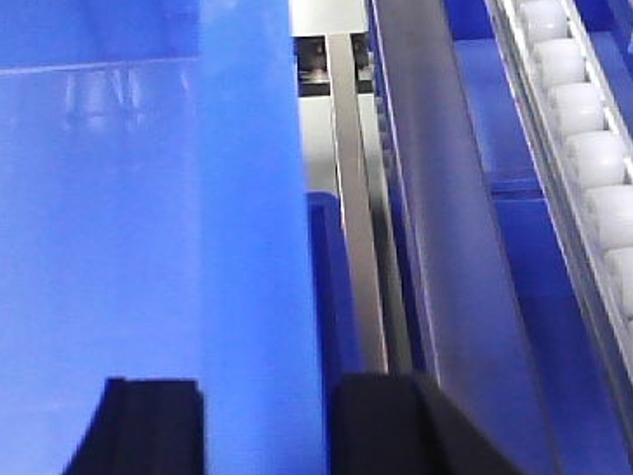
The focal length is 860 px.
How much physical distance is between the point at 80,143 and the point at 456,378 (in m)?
0.159

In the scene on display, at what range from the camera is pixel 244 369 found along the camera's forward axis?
0.104 m

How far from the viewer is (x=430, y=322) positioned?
0.334 m

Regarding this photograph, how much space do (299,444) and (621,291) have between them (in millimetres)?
322

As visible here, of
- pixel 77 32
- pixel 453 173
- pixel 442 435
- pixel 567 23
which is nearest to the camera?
pixel 442 435

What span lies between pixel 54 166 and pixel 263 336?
0.214m

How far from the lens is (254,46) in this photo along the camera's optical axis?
0.120 meters

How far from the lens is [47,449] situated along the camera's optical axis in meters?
0.273

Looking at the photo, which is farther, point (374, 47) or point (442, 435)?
point (374, 47)

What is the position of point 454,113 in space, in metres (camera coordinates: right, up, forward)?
(0.064, 0.057, 0.402)

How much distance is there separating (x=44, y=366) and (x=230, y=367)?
178 mm

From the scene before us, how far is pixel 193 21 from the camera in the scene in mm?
298

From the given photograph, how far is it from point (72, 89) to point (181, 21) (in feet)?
0.149

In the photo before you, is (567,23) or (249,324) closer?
(249,324)

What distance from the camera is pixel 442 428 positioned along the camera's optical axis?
9.6 cm

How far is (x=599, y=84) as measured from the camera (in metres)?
0.475

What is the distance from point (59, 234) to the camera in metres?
0.279

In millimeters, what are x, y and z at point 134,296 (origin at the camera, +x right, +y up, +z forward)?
(-59, -19, 275)

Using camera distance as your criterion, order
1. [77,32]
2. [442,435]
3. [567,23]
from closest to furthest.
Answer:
[442,435] < [77,32] < [567,23]

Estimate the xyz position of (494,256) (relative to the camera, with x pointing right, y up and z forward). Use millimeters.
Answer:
(71, -8, 348)

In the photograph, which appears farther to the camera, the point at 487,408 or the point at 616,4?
the point at 616,4

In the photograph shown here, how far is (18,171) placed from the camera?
0.945ft
